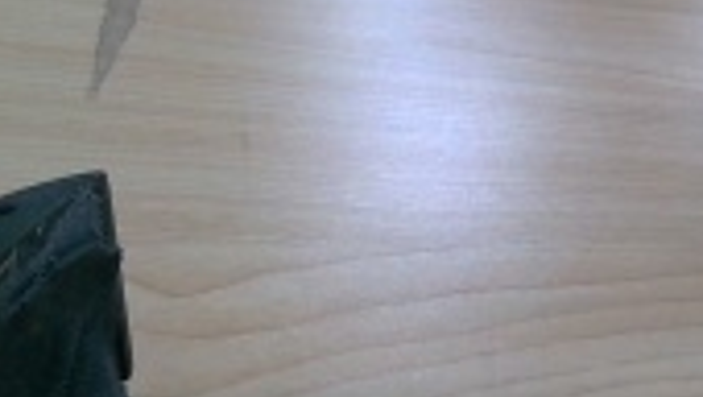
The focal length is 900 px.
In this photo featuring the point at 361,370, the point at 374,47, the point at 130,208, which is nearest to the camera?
the point at 361,370

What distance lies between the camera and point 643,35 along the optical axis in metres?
0.298

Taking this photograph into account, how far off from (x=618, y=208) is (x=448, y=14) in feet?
0.330

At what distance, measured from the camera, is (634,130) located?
248mm

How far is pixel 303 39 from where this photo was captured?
0.262 meters

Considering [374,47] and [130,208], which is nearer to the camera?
[130,208]

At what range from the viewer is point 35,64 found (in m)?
0.233

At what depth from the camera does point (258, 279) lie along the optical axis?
0.183 metres

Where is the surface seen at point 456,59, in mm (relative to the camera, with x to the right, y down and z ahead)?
(32, -41, 265)

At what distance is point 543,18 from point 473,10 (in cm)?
2.4

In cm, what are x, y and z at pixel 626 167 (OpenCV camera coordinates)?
(7.4, -0.8, 23.2)

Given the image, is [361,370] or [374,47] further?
[374,47]

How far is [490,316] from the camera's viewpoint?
0.182 m

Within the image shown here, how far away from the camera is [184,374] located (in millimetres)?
163

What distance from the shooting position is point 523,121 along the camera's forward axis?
9.54 inches

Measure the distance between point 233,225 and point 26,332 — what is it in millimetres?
120

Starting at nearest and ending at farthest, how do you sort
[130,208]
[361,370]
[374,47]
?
[361,370] → [130,208] → [374,47]

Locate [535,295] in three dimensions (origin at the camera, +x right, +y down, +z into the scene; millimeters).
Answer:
(40, 21, 188)

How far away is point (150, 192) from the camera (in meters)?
0.200

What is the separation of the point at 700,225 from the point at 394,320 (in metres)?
0.089

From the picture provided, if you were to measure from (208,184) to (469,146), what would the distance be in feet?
0.221

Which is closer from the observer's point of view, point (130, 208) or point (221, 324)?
point (221, 324)

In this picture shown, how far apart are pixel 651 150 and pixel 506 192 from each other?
0.052m
